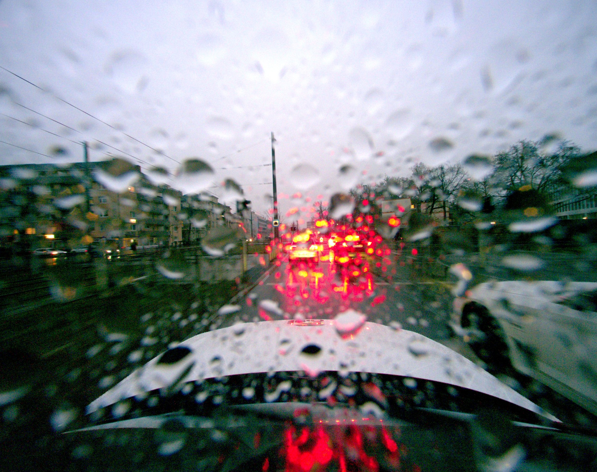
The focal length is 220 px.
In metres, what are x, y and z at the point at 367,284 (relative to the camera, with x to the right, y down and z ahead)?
(3.20, 2.44, 11.07)

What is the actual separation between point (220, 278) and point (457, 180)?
5631 cm

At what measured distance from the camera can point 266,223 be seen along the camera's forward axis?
18.0m

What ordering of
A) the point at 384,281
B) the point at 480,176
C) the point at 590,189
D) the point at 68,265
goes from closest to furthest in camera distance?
the point at 384,281 → the point at 68,265 → the point at 590,189 → the point at 480,176

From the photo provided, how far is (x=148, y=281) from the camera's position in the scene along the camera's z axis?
725cm

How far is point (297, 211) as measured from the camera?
713 inches

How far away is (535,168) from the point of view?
41480 millimetres

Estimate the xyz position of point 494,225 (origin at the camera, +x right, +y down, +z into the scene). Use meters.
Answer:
(24.03, -1.11, 28.05)

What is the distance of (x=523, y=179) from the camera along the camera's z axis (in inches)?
1896

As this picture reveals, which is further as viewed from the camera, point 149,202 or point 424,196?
point 149,202

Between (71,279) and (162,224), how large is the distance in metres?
54.4

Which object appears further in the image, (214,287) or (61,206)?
(61,206)

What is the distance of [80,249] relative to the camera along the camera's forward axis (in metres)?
40.4

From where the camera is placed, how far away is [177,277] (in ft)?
23.8

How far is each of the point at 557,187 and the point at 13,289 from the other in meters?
65.4

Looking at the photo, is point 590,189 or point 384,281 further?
point 590,189

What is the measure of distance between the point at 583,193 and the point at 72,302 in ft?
222

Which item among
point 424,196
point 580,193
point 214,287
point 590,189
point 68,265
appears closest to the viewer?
point 214,287

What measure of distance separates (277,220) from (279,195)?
2.02m

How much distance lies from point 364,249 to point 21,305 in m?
11.5

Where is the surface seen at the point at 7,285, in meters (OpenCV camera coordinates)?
(-11.01, 1.88, 8.34)

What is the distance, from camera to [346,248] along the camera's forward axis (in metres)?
11.4

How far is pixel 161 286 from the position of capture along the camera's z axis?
685cm
